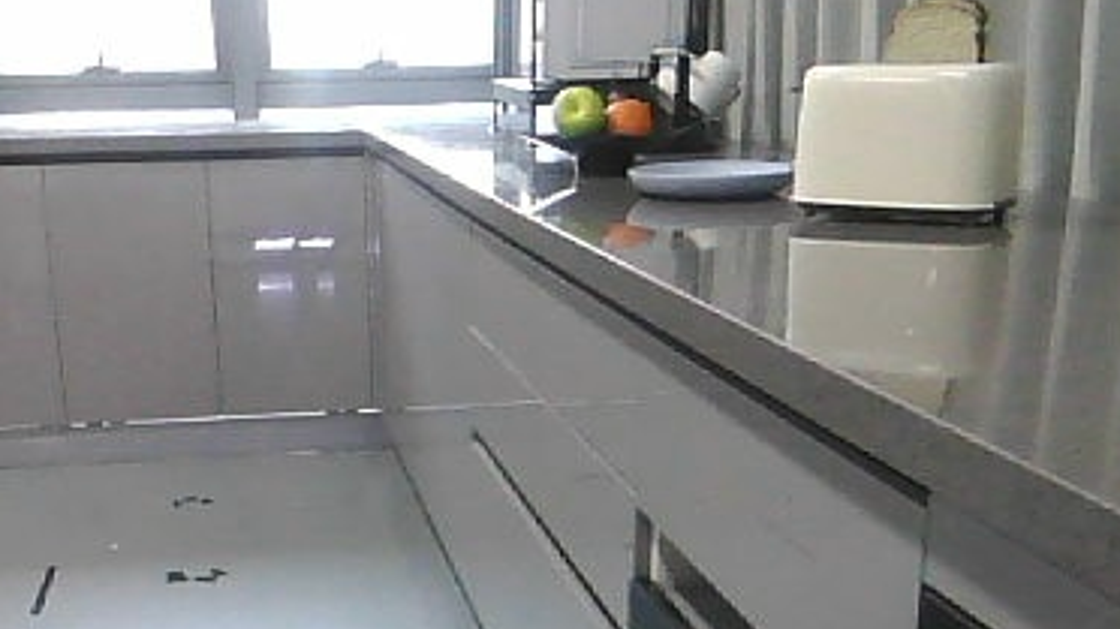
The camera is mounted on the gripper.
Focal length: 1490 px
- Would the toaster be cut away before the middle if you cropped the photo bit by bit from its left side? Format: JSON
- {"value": "no"}
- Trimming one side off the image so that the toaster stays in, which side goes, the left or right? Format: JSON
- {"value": "left"}
